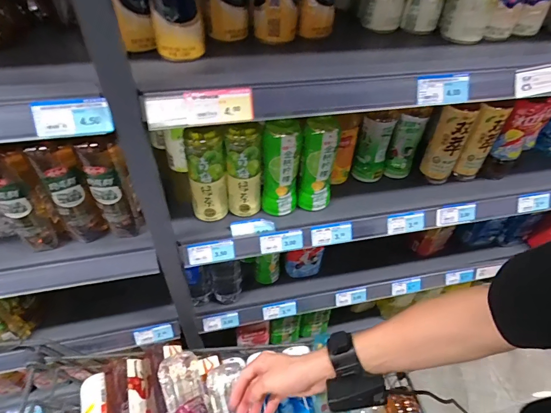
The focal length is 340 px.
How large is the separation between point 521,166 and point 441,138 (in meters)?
0.267

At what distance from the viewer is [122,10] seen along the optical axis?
0.446 metres

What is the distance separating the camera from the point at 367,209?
0.664 meters

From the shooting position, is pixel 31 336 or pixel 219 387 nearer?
pixel 219 387

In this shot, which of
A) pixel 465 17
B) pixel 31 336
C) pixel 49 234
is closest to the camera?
pixel 465 17

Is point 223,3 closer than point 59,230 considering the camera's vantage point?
Yes

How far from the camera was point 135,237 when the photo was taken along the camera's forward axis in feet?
1.934

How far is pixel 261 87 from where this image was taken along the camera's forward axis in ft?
1.400

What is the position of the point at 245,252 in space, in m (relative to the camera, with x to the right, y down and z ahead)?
(-0.053, 0.082, 0.614)

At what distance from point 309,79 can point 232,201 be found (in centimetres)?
27.2

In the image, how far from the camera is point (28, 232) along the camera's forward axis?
1.750 feet

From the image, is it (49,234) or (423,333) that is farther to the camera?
(49,234)

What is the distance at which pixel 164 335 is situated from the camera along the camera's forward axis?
0.748m

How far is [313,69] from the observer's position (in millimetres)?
433

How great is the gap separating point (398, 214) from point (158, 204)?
0.440 metres

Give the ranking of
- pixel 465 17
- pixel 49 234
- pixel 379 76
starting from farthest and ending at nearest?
pixel 49 234 > pixel 465 17 > pixel 379 76

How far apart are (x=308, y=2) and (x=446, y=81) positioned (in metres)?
0.256

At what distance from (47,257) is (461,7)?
764 mm

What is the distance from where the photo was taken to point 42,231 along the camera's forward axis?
538 mm

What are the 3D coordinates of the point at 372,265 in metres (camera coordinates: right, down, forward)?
(0.249, 0.152, 0.878)

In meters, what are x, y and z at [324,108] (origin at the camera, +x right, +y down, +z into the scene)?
(0.064, -0.128, 0.443)

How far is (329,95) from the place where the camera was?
443 millimetres

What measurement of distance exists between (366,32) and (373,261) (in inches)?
21.21
